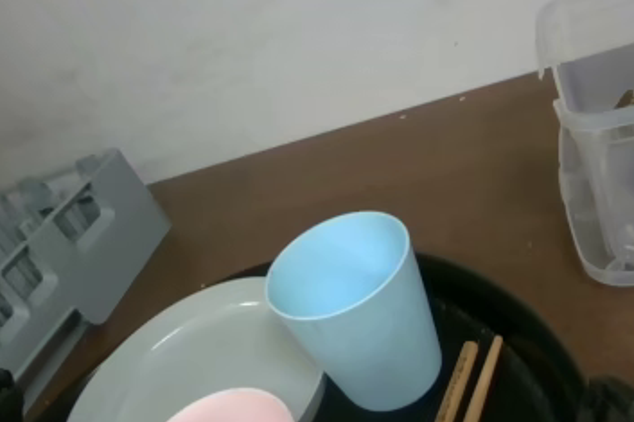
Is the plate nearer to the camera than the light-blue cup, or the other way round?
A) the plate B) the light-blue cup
B) the light-blue cup
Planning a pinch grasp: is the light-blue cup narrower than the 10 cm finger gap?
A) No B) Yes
B) Yes
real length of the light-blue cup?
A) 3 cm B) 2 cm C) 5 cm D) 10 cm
D) 10 cm
